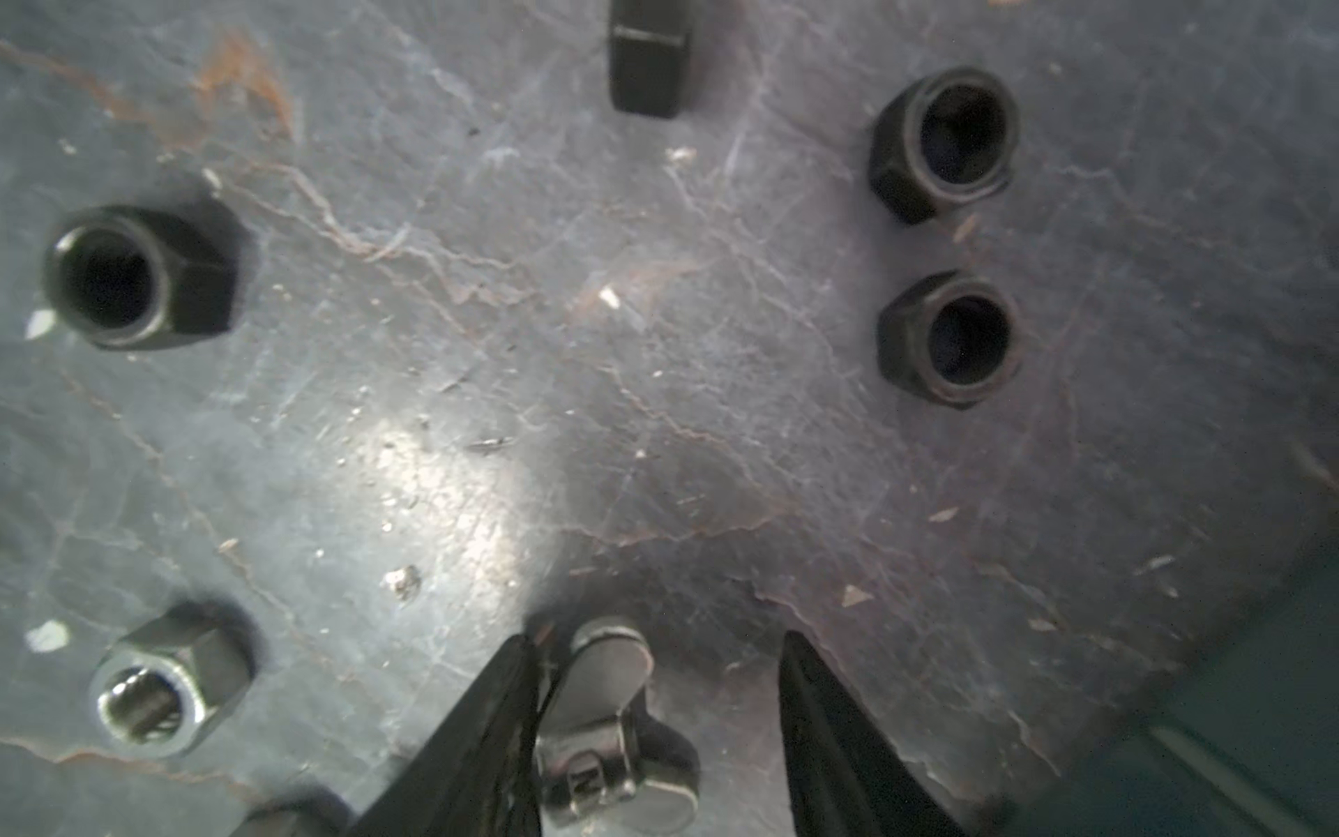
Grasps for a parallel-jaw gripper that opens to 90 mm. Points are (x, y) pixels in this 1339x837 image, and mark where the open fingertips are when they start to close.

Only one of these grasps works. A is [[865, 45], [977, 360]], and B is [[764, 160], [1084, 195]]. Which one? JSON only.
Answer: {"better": "B", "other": "blocked"}

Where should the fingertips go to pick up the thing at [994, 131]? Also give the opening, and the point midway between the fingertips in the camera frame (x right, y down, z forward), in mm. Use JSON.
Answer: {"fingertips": [[782, 148], [1069, 178]], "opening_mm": 54, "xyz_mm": [49, -41, 86]}

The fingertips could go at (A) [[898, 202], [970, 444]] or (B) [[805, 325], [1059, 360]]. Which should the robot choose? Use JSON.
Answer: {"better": "B", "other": "blocked"}

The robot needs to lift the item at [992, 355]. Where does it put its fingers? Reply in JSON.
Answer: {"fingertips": [[764, 355], [1102, 324]]}

